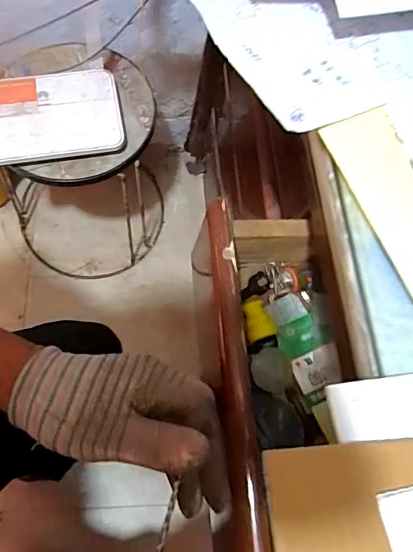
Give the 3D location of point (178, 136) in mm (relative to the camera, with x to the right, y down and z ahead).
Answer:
(-80, -367, 1078)

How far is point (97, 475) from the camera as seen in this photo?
0.962m

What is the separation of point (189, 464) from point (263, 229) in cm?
19.6

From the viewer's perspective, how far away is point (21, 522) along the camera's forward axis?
0.902 meters

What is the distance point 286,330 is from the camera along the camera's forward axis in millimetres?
456

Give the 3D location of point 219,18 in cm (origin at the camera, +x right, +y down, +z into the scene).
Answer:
(0.9, -21.4, 33.6)

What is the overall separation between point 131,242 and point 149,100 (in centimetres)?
41.9

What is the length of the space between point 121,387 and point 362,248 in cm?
18.1

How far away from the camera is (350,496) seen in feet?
0.815

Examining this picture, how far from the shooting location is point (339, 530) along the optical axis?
9.56 inches

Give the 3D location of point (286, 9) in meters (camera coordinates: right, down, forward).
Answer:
(0.064, -0.225, 0.345)

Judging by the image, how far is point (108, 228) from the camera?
1.054 meters

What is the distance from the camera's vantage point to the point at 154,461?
0.306m

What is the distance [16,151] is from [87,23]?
0.292m

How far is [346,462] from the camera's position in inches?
10.02

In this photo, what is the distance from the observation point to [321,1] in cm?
34.7
